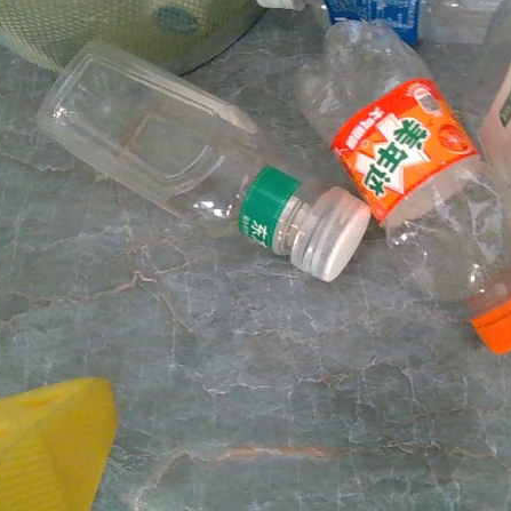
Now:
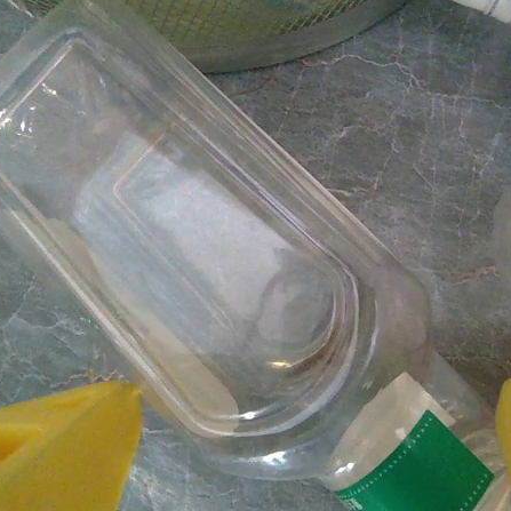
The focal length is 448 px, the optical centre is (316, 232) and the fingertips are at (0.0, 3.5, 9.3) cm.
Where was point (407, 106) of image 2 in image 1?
[269, 68]
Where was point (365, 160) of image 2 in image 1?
[252, 101]
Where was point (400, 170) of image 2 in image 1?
[272, 101]
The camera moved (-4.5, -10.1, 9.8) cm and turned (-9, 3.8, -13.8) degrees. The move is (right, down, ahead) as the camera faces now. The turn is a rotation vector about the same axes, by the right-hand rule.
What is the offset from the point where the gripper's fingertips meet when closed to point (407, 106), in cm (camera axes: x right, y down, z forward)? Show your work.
In image 1: (269, 68)
Lens distortion: small
Without the rotation = (269, 68) rotated by (9, -3.8, 13.8) degrees = (287, -29)
Parallax in y = -29 − 106 = -135 px
Pixels from centre = -29 − 232 = -261 px
Depth = (focal length × move down − pixels from centre × move ahead) ÷ parallax = (448 × (-10.1) − (-261) × 9.8) ÷ (-135) = (-4524.8 − (-2557.8)) ÷ (-135) = -1967 ÷ (-135) = 14.6 cm
Right of the camera = (x − centre x) × depth ÷ focal length = (407 − 316) × 14.6 ÷ 448 = 3.0 cm
Down from the camera = (y − centre y) × depth ÷ focal length = (106 − 232) × 14.6 ÷ 448 = -4.1 cm
Offset = (right, down, depth) − fingertips = (3.0, -4.1, 14.6) − (0.0, 3.5, 9.3) = (3.0, -7.6, 5.3) cm
Between the fingers? no
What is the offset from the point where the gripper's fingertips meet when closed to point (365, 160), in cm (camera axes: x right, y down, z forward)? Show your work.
In image 1: (252, 101)
Lens distortion: small
Without the rotation = (252, 101) rotated by (9, -3.8, 13.8) degrees = (261, 3)
Parallax in y = 3 − 160 = -157 px
Pixels from centre = 3 − 232 = -229 px
Depth = (focal length × move down − pixels from centre × move ahead) ÷ parallax = (448 × (-10.1) − (-229) × 9.8) ÷ (-157) = (-4524.8 − (-2244.2)) ÷ (-157) = -2280.6 ÷ (-157) = 14.5 cm
Right of the camera = (x − centre x) × depth ÷ focal length = (365 − 316) × 14.5 ÷ 448 = 1.6 cm
Down from the camera = (y − centre y) × depth ÷ focal length = (160 − 232) × 14.5 ÷ 448 = -2.3 cm
Offset = (right, down, depth) − fingertips = (1.6, -2.3, 14.5) − (0.0, 3.5, 9.3) = (1.6, -5.8, 5.2) cm
Between the fingers? no
